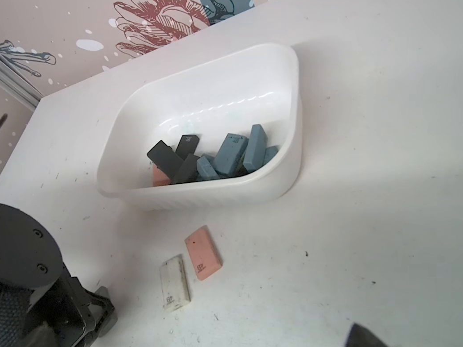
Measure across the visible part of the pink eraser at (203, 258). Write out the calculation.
True size: about 4.4 cm
Endpoints: (193, 233), (211, 274)
Apparent size = sqrt((211 - 193)^2 + (274 - 233)^2) = 45 px
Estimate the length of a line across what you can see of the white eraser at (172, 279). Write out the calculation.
True size: about 4.6 cm
Endpoints: (169, 260), (178, 308)
Apparent size = sqrt((178 - 169)^2 + (308 - 260)^2) = 49 px
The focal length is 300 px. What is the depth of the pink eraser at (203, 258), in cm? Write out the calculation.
Distance = focal length * true size / apparent size = 300 * 4.4 / 45 = 29.3 cm
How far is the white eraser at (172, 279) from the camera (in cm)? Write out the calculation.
Distance = focal length * true size / apparent size = 300 * 4.6 / 49 = 28.2 cm
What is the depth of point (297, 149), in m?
0.27
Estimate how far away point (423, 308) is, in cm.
20.2
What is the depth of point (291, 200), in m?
0.29
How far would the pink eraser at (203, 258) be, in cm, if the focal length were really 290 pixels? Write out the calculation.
Distance = focal length * true size / apparent size = 290 * 4.4 / 45 = 28.4 cm
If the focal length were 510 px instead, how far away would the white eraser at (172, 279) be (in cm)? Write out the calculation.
Distance = focal length * true size / apparent size = 510 * 4.6 / 49 = 47.9 cm
